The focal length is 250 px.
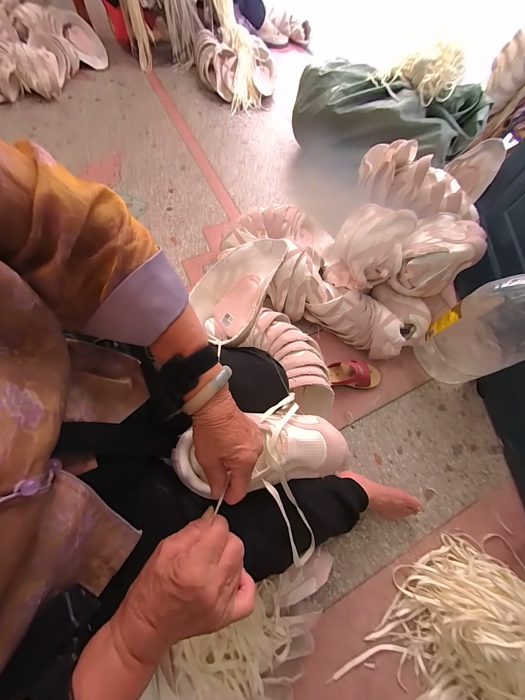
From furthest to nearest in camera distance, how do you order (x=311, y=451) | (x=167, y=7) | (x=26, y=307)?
(x=167, y=7)
(x=311, y=451)
(x=26, y=307)

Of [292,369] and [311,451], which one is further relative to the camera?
[292,369]

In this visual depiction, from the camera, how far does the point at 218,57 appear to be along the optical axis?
127.8 cm

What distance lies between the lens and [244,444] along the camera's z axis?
0.256 m

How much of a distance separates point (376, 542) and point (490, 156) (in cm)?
122.6

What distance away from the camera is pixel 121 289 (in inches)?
8.69

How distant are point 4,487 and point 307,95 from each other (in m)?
1.478

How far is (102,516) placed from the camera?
0.254m

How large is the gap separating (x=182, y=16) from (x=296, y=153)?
871mm

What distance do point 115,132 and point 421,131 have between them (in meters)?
1.363

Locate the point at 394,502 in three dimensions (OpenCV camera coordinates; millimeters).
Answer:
(326, 377, 621)

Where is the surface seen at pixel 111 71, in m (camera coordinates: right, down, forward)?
(-0.802, -1.477, 1.335)

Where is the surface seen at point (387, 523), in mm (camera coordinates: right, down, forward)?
(326, 453, 658)

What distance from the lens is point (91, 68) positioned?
52.52 inches

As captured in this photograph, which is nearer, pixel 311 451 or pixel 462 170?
pixel 311 451

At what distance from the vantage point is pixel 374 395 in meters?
0.779

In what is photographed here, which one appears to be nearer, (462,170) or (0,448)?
(0,448)

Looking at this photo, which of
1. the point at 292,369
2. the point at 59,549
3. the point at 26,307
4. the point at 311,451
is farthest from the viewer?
the point at 292,369

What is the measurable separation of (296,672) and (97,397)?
650 millimetres

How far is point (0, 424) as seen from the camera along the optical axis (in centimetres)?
15.8

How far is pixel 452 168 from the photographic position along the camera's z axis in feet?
2.934

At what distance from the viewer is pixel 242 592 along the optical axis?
238mm

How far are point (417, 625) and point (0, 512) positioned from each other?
84.8 centimetres
